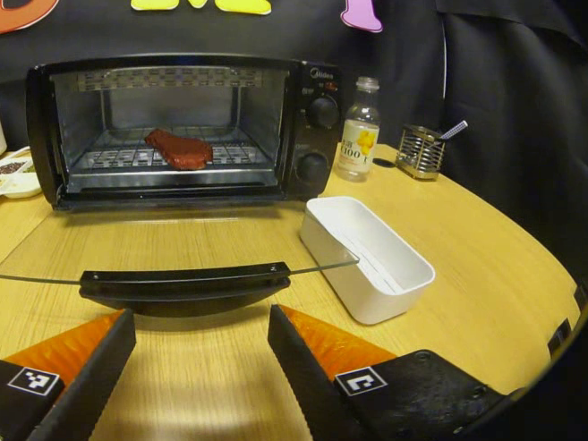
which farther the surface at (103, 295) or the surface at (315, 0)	the surface at (315, 0)
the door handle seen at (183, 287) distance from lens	15.4 cm
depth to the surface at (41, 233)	21.7 cm
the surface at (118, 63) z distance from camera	18.1 cm
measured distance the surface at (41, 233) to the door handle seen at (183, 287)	21.3 cm
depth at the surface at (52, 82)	16.6 cm
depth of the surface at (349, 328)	21.1 cm
